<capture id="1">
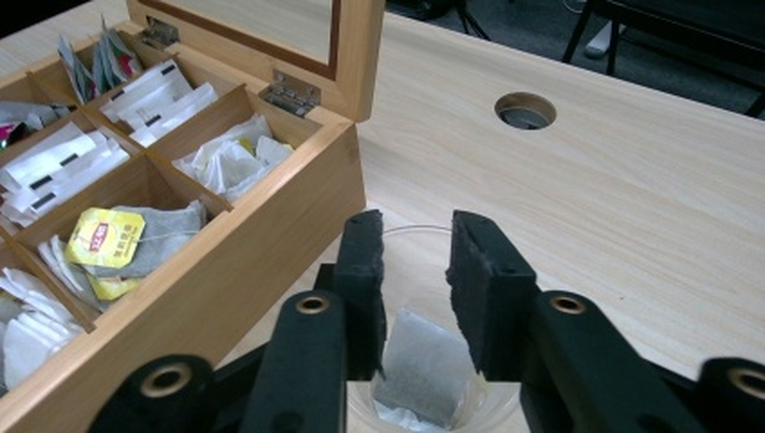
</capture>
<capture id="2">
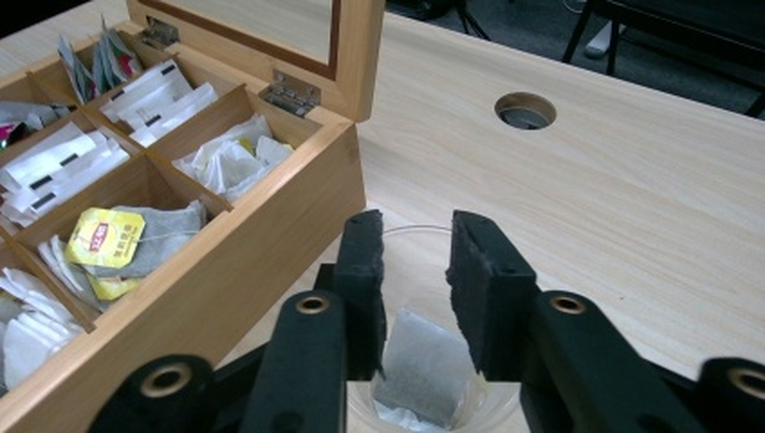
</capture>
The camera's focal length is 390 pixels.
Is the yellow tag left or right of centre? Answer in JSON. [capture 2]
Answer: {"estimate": "left"}
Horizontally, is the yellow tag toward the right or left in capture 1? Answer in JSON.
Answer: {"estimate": "left"}
